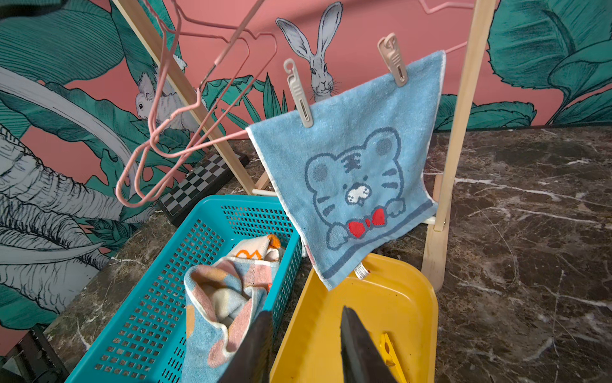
the pale clothespin @ 387,44 horizontal offset from tool tip (cm; positive means right) = 8.7
end effector to the light blue terry towel @ 345,168 axial (cm) = 20.8
jaw tips to the pale clothespin @ 387,44 forward along the gripper's axis (cm) = 20.8
